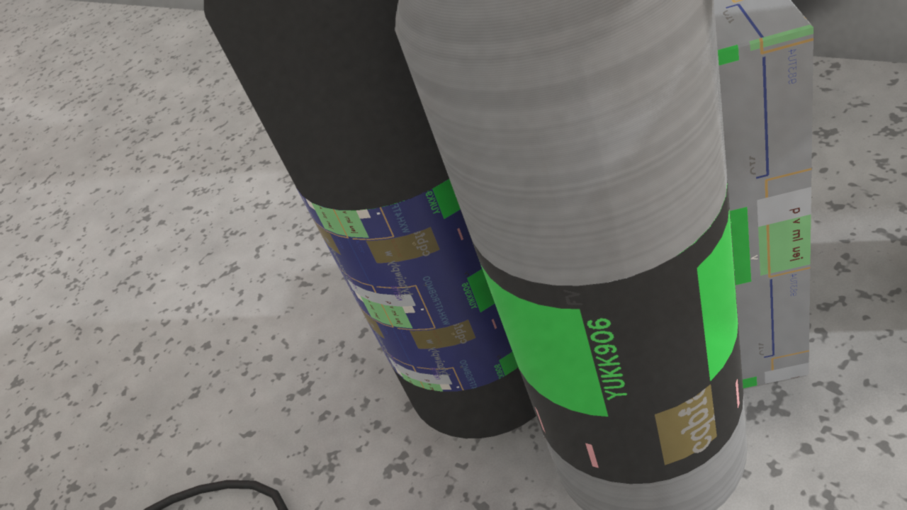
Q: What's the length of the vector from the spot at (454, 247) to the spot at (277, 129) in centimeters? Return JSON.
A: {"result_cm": 8}
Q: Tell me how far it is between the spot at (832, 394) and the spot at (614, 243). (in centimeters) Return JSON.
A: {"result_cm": 20}
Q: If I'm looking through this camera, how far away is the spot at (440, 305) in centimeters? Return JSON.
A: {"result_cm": 34}
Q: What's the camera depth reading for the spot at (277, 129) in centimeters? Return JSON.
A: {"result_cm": 29}
